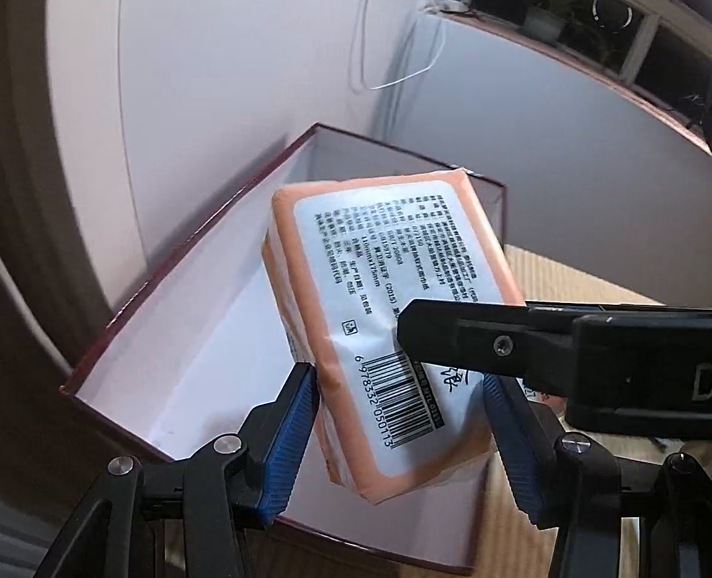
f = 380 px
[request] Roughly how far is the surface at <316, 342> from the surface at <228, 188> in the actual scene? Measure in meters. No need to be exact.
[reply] 0.20 meters
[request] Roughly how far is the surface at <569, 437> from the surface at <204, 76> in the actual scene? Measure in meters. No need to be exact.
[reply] 0.23 meters
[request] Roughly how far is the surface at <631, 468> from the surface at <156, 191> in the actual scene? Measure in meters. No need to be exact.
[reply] 0.23 meters
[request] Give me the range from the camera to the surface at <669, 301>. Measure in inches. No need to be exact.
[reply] 30 inches
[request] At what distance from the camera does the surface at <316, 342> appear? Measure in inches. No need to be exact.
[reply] 4 inches
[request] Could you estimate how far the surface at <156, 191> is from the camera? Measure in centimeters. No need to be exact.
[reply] 19 centimeters
